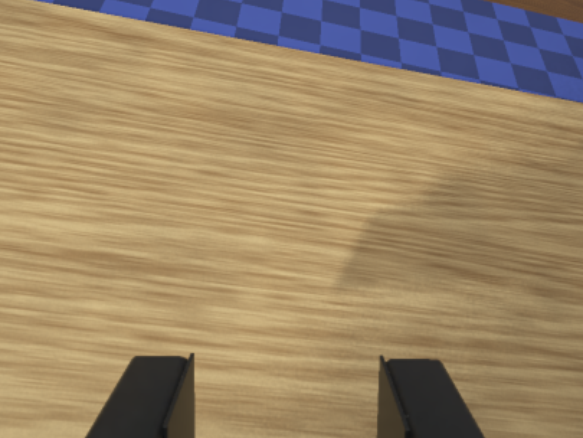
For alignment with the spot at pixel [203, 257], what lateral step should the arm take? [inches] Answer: 1.1 inches left
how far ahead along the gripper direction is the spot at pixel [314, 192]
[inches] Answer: About 4.1 inches
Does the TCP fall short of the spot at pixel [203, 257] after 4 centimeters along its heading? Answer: Yes
